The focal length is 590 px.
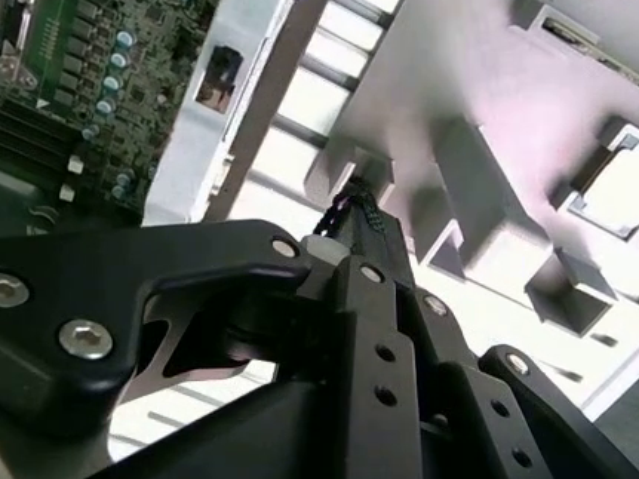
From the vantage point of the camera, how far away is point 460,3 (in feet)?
1.062

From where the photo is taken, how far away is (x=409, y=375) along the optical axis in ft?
0.306

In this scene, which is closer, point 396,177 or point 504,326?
point 396,177

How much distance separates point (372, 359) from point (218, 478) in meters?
0.033

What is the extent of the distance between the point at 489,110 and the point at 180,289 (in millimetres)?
295

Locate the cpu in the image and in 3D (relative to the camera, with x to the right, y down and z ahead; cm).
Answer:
(627,183), at (18.4, -3.4, 35.2)

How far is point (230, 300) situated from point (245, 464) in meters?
0.043

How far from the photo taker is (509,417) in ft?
0.309

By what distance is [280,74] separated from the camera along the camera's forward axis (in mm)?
333

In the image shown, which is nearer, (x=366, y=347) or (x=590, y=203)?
(x=366, y=347)

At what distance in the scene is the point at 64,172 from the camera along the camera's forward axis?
1.181 feet

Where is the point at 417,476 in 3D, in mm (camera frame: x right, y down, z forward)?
(12, 30, 73)

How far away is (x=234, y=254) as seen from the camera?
0.108 metres

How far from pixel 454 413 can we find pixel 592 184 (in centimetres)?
30.0

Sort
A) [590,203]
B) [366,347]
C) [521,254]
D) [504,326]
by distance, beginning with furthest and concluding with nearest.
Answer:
[504,326], [590,203], [521,254], [366,347]

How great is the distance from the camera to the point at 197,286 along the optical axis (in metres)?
0.099

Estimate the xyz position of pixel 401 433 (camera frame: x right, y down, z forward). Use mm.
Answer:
(11, 27, 79)

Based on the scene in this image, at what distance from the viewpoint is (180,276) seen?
3.77 inches
